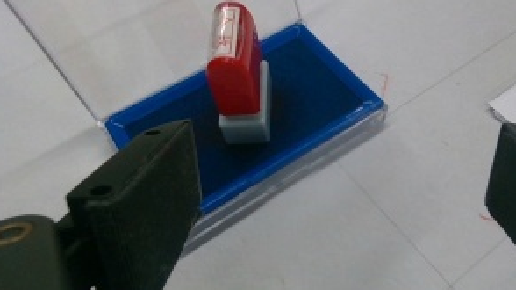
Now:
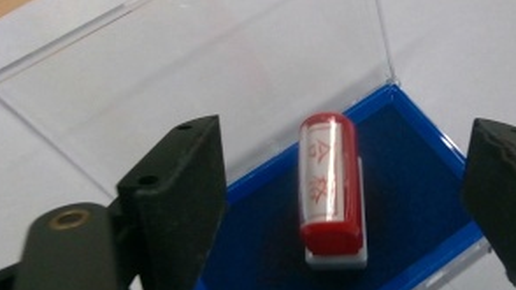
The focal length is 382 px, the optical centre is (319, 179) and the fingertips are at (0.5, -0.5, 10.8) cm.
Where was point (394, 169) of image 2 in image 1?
[297, 80]
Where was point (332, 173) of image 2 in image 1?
[230, 33]
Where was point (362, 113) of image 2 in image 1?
[273, 43]
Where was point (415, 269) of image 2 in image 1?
[306, 140]
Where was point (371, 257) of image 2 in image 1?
[272, 134]
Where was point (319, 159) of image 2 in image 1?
[221, 26]
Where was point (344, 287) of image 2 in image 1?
[250, 155]
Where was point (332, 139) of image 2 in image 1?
[233, 16]
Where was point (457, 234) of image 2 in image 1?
[340, 118]
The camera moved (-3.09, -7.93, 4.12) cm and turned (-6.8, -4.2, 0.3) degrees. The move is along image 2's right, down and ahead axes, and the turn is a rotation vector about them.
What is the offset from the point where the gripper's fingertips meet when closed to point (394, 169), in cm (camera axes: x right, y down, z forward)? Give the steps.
Match in image 1: (297, 80)
Lens distortion: small
Corrected for the turn = (297, 80) rotated by (6.8, 4.2, -0.3) degrees = (324, 30)
Parallax in y = 30 - 169 = -139 px
Pixels from centre = 30 - 179 = -149 px
Depth = (focal length * move down - pixels from centre * move ahead) / parallax = (382 * (-7.93) - (-149) * 4.12) / (-139) = (-3029.26 - (-613.88)) / (-139) = -2415.38 / (-139) = 17.4 cm
Right of the camera = (x - centre x) * depth / focal length = (394 - 319) * 17.4 / 382 = 3.4 cm
Down from the camera = (y - centre y) * depth / focal length = (169 - 179) * 17.4 / 382 = -0.5 cm
From the fingertips = (right, down, depth) - fingertips = (3.4, -0.5, 17.4) - (0.5, -0.5, 10.8) = (2.9, 0.0, 6.6) cm
Between the fingers? no
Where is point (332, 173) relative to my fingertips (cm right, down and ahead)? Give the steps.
Match in image 1: (230, 33)
Lens distortion: small
Corrected for the turn = (230, 33) rotated by (6.8, 4.2, -0.3) degrees = (254, -19)
Parallax in y = -19 - 173 = -192 px
Pixels from centre = -19 - 179 = -198 px
Depth = (focal length * move down - pixels from centre * move ahead) / parallax = (382 * (-7.93) - (-198) * 4.12) / (-192) = (-3029.26 - (-815.76)) / (-192) = -2213.5 / (-192) = 11.5 cm
Right of the camera = (x - centre x) * depth / focal length = (332 - 319) * 11.5 / 382 = 0.4 cm
Down from the camera = (y - centre y) * depth / focal length = (173 - 179) * 11.5 / 382 = -0.2 cm
From the fingertips = (right, down, depth) - fingertips = (0.4, -0.2, 11.5) - (0.5, -0.5, 10.8) = (-0.1, 0.3, 0.7) cm
Between the fingers? maybe
